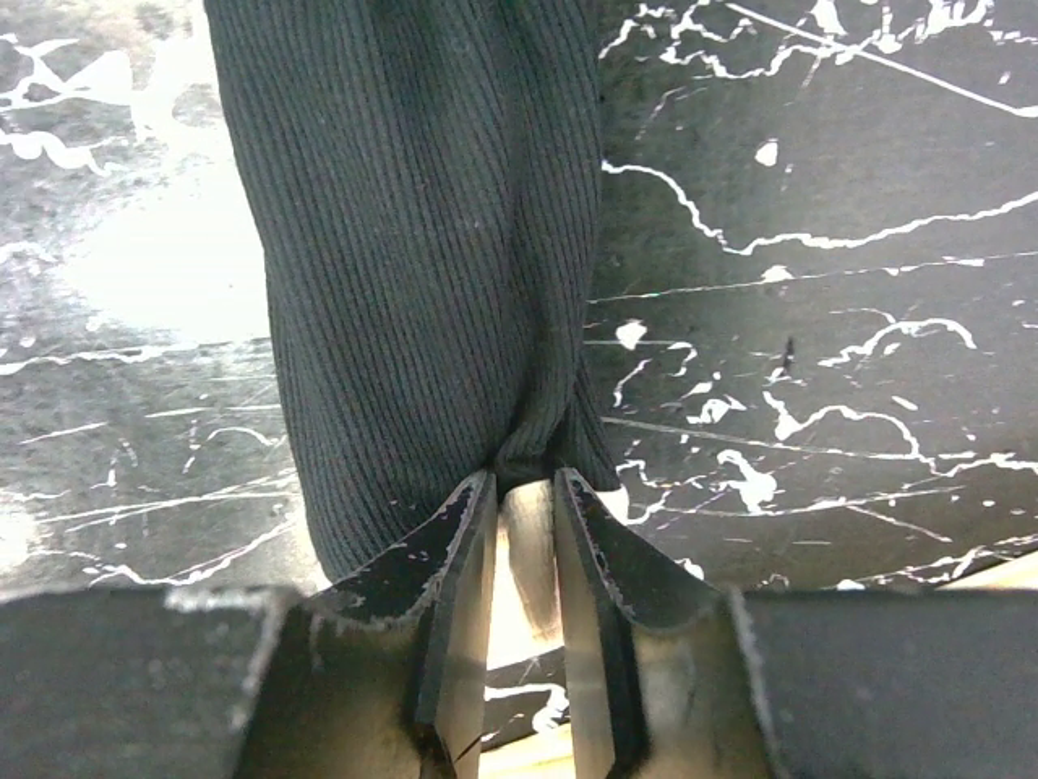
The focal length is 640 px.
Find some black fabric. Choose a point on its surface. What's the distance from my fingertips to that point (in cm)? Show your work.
Where the fingertips would meet: at (517, 479), depth: about 14.9 cm
Black fabric: at (416, 137), depth: about 12.3 cm
Forward = object depth - fingertip depth = 12.3 - 14.9 = -2.6 cm
Right of the fingertips: about -1.9 cm
Down from the fingertips: about -7.0 cm
Straight-line distance = sqrt(forward^2 + right^2 + down^2) = sqrt((-2.6)^2 + (-1.9)^2 + (-7.0)^2) = 7.7 cm
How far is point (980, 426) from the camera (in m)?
0.167
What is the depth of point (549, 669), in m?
0.182
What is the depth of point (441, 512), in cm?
11.1
